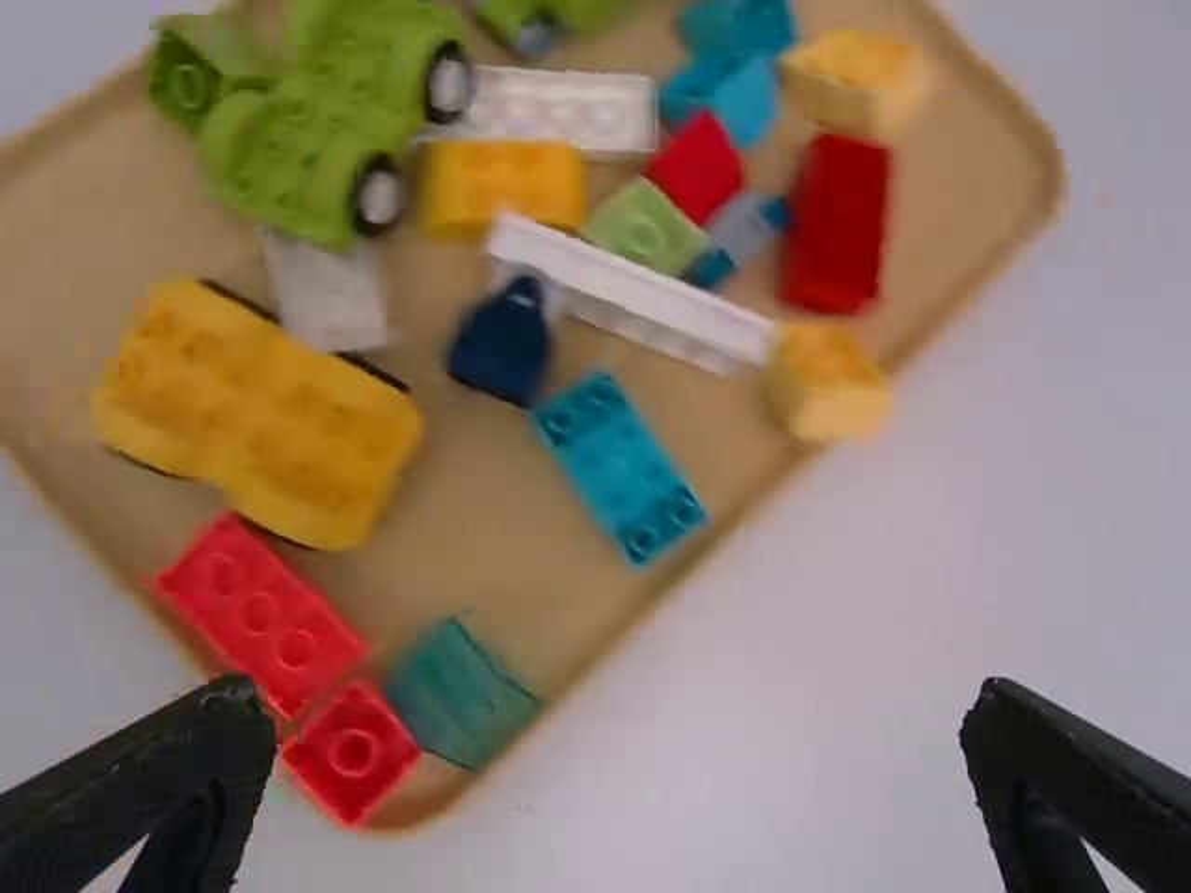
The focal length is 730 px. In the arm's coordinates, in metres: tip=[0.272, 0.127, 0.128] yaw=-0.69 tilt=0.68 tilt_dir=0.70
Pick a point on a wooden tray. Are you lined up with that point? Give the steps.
Wooden tray: at (540, 579)
Spot straight below the gripper: (547, 651)
Gap right in the picture ≈ -0.003 m
Gap up in the picture ≈ 0.025 m
Picture right, in the arm's axes = (cos(yaw), sin(yaw)) = (cos(-0.69), sin(-0.69)) = (0.771, -0.637)
Picture up, in the arm's axes = (-sin(yaw), cos(yaw)) = (0.637, 0.771)
Move = gap right · picture right + gap up · picture up = -0.003 · (0.771, -0.637) + 0.025 · (0.637, 0.771) = (0.014, 0.021) m
Goal = tip + move = (0.272, 0.127) + (0.014, 0.021) = (0.286, 0.148) m
Distance to move = √(0.014² + 0.021²) = 0.025 m
Lined up (within 0.02 m)? 0.025 ≥ 0.02, so no
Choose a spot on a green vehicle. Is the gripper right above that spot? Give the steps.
Green vehicle: at (337, 142)
Spot straight below the gripper: (547, 651)
Gap right in the picture ≈ -0.071 m
Gap up in the picture ≈ 0.160 m
Picture right, in the arm's axes = (cos(yaw), sin(yaw)) = (cos(-0.69), sin(-0.69)) = (0.771, -0.637)
Picture up, in the arm's axes = (-sin(yaw), cos(yaw)) = (0.637, 0.771)
Move = gap right · picture right + gap up · picture up = -0.071 · (0.771, -0.637) + 0.160 · (0.637, 0.771) = (0.047, 0.169) m
Goal = tip + move = (0.272, 0.127) + (0.047, 0.169) = (0.319, 0.296) m
Distance to move = √(0.047² + 0.169²) = 0.175 m
Lined up (within 0.02 m)? 0.175 ≥ 0.02, so no
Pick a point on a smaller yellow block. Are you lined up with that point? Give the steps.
Smaller yellow block: at (497, 185)
Spot straight below the gripper: (547, 651)
Gap right in the picture ≈ -0.021 m
Gap up in the picture ≈ 0.160 m
Picture right, in the arm's axes = (cos(yaw), sin(yaw)) = (cos(-0.69), sin(-0.69)) = (0.771, -0.637)
Picture up, in the arm's axes = (-sin(yaw), cos(yaw)) = (0.637, 0.771)
Move = gap right · picture right + gap up · picture up = -0.021 · (0.771, -0.637) + 0.160 · (0.637, 0.771) = (0.086, 0.137) m
Goal = tip + move = (0.272, 0.127) + (0.086, 0.137) = (0.358, 0.264) m
Distance to move = √(0.086² + 0.137²) = 0.162 m
Lined up (within 0.02 m)? 0.162 ≥ 0.02, so no
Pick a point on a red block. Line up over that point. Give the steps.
Red block: at (259, 614)
Spot straight below the gripper: (547, 651)
Gap right in the picture ≈ -0.093 m
Gap up in the picture ≈ 0.013 m
Picture right, in the arm's axes = (cos(yaw), sin(yaw)) = (cos(-0.69), sin(-0.69)) = (0.771, -0.637)
Picture up, in the arm's axes = (-sin(yaw), cos(yaw)) = (0.637, 0.771)
Move = gap right · picture right + gap up · picture up = -0.093 · (0.771, -0.637) + 0.013 · (0.637, 0.771) = (-0.063, 0.069) m
Goal = tip + move = (0.272, 0.127) + (-0.063, 0.069) = (0.209, 0.196) m
Distance to move = √((-0.063)² + 0.069²) = 0.093 m
Lined up already (within 0.02 m)? 0.093 ≥ 0.02, so no
